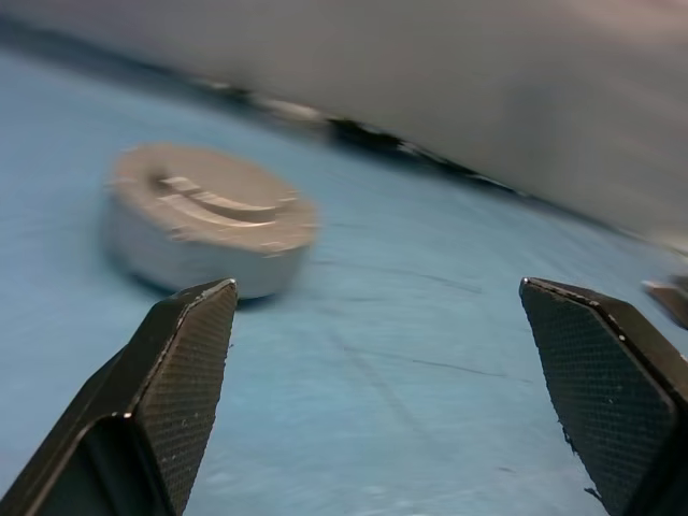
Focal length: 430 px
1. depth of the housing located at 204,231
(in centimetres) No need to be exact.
18cm
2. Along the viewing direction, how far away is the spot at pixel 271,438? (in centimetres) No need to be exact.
16cm
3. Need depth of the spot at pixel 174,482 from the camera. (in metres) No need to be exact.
0.07m
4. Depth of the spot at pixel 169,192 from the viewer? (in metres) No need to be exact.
0.19m
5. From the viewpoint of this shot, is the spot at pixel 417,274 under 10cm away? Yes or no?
no
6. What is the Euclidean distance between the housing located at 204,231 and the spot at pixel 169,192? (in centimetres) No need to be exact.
3cm
